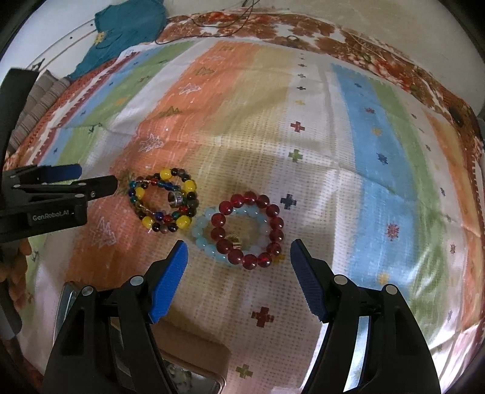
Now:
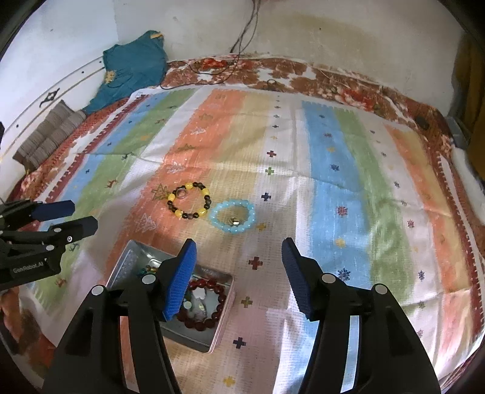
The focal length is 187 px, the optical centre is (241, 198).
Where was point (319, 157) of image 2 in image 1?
[364, 140]
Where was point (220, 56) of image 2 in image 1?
[229, 10]
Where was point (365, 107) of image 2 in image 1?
[401, 85]
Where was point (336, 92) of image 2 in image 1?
[370, 61]
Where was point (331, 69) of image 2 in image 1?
[362, 36]
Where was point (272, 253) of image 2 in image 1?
[292, 305]
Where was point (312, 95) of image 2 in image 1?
[342, 58]
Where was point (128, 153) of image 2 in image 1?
[96, 124]
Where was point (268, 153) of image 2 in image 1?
[293, 125]
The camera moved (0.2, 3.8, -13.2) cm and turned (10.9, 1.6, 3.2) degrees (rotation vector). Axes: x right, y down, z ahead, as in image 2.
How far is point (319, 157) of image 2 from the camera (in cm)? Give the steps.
Match in image 1: (364, 140)
Lens distortion: too large to triangulate
Estimated depth ≈ 37.7 cm
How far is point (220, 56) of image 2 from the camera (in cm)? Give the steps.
Match in image 1: (229, 10)
Lens distortion: too large to triangulate
Estimated depth ≈ 76.0 cm
